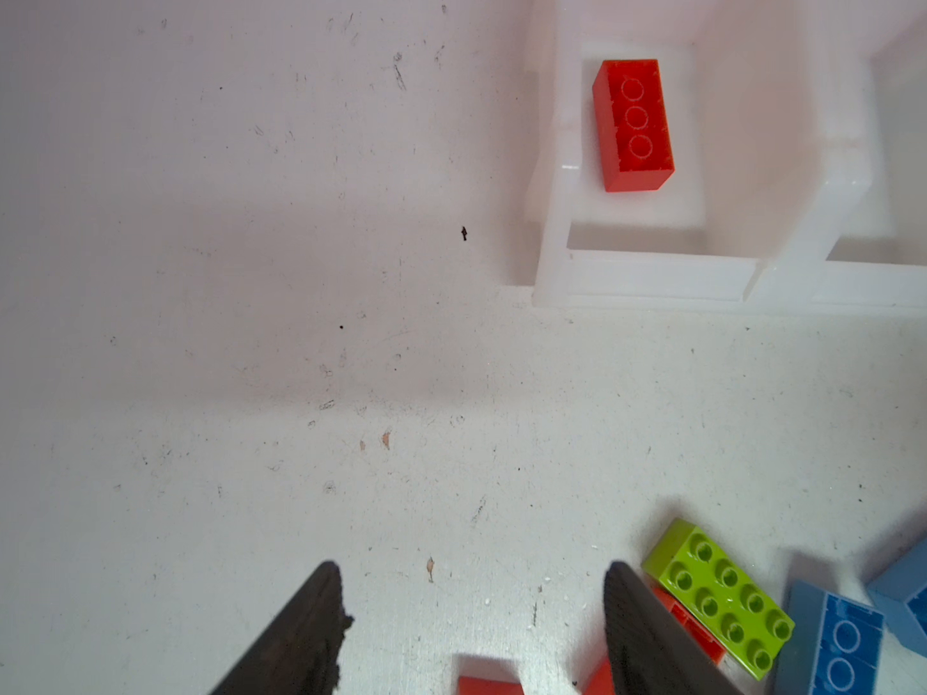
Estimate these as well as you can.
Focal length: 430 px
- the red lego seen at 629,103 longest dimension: 7 cm
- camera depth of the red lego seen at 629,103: 24 cm
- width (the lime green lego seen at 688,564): 3 cm
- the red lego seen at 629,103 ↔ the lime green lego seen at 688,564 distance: 23 cm
